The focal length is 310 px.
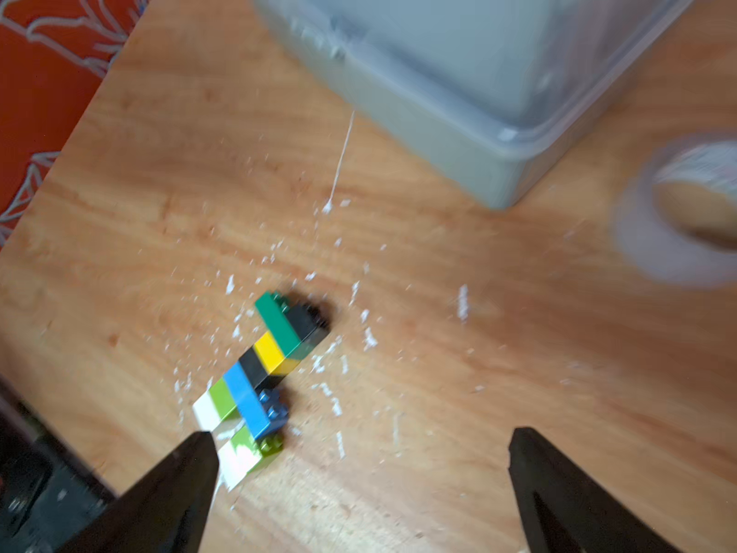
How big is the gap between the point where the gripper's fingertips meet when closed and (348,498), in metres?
0.20

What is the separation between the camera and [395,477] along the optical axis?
10.03 inches

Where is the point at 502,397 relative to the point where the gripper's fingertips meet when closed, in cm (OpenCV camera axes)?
(10.7, 4.0, 15.3)

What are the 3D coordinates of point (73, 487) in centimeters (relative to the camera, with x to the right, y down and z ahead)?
(-32.9, 21.9, 34.3)

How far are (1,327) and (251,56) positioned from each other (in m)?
0.54

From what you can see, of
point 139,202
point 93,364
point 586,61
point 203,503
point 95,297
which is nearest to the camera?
point 203,503

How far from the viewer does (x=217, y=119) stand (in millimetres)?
444

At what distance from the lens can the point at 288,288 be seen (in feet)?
1.09

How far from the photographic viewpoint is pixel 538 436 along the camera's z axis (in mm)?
90

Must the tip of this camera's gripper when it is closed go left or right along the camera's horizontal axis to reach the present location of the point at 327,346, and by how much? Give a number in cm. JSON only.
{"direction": "left", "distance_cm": 3.9}

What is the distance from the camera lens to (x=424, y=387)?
267 mm

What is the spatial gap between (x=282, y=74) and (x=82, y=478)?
523 mm

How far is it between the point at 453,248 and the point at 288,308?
6.46 inches

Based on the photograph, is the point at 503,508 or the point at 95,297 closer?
the point at 503,508

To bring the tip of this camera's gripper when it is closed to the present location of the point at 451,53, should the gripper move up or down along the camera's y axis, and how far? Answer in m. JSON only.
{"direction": "up", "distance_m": 0.170}

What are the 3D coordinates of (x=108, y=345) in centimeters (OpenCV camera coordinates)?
(-32.7, 8.0, 38.4)

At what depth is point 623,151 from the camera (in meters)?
0.27

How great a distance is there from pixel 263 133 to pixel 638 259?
42.0cm

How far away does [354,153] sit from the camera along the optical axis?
357 mm

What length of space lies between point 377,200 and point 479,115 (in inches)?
5.98

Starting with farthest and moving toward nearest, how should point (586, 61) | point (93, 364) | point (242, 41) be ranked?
point (242, 41) → point (93, 364) → point (586, 61)

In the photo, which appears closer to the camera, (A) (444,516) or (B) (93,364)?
(A) (444,516)

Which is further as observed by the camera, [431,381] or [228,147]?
[228,147]

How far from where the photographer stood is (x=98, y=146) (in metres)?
0.52

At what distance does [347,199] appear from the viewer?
0.34 m

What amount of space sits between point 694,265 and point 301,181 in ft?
1.16

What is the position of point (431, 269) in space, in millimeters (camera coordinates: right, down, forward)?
(59, -7, 294)
